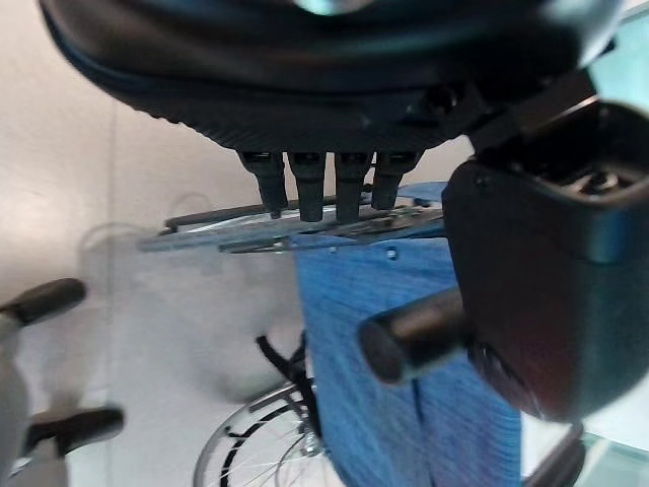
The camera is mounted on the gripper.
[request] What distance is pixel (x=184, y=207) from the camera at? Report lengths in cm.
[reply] 72.8
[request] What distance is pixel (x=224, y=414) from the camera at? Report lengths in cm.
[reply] 78.7
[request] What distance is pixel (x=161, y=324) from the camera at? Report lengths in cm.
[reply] 70.2
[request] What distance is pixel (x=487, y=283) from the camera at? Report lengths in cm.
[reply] 7.5
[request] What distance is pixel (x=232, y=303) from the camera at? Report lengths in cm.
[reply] 80.4
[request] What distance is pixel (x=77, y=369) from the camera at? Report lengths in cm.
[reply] 61.2
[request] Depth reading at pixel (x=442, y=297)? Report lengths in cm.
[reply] 10.9
